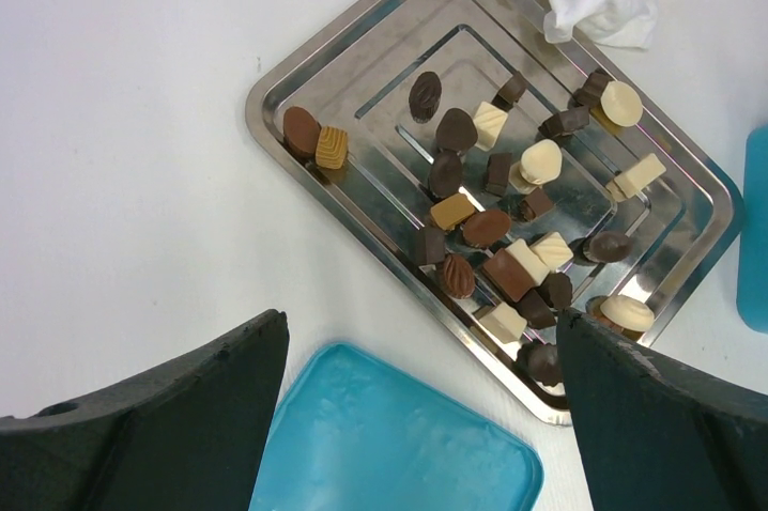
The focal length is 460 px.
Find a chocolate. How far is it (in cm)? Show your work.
Location: (424, 101)
Edge pixels: (425, 72), (425, 122)
Size in pixels = 122 - 72 = 50 px
Physical size ≈ 3.8 cm
Depth = focal length · physical size / size in pixels = 460 · 3.8 / 50 = 35.0 cm
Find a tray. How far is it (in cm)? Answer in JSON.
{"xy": [344, 77], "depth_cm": 35.9}
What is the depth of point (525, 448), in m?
0.331
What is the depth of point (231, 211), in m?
0.332
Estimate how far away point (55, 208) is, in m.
0.315
